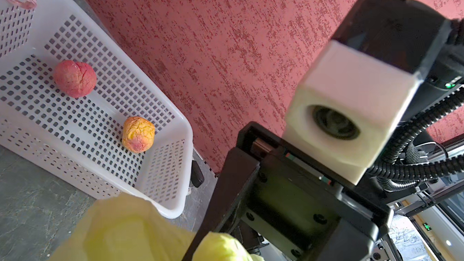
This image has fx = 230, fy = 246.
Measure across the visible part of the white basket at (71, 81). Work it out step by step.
Actual span ≈ 25.0 cm
Edges: (27, 159), (101, 29)
Span in pixels = sqrt((101 - 27)^2 + (159 - 29)^2) = 150 px
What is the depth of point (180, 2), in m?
0.646
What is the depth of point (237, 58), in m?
0.690
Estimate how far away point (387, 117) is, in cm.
7.0
